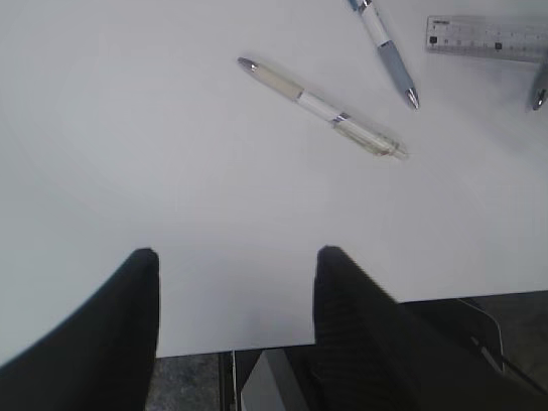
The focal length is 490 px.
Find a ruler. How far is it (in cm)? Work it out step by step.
Location: (488, 37)
Endpoints: (487, 57), (488, 17)
Size in the image = √((488 - 487)² + (57 - 17)²) = 40 px
Actual size ≈ 3.1 cm
Distance = focal length × actual size / size in the image = 490 × 3.1 / 40 = 38.0 cm
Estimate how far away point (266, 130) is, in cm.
37.6
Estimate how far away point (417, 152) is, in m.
0.38
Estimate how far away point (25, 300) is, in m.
0.35
